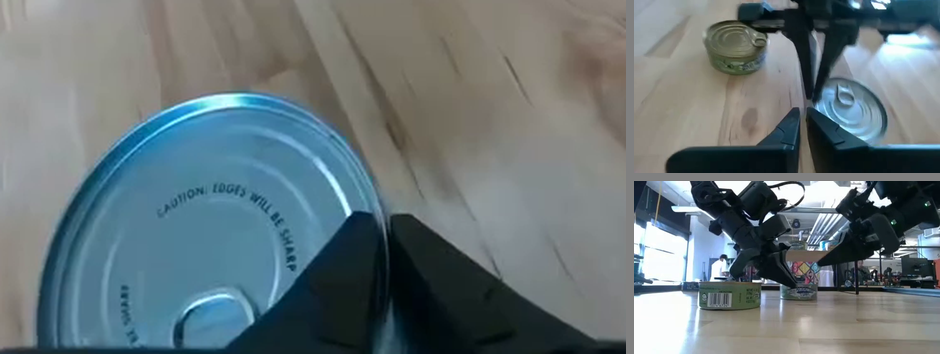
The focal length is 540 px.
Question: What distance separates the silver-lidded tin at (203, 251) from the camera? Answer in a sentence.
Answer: That's 4.9 inches.

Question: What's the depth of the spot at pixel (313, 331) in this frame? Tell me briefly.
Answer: Looks like 2.4 inches.

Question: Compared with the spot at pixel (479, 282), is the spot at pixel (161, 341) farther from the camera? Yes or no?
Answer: yes

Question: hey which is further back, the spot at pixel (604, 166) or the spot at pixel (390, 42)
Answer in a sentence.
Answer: The spot at pixel (390, 42) is the farther one.

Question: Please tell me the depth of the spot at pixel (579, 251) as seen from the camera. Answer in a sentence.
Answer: That's 4.2 inches.

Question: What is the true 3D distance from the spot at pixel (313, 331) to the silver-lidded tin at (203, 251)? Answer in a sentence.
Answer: They're about 2.6 inches apart.

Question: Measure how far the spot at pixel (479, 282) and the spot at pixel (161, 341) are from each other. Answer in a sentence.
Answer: The distance is about 3.0 inches.

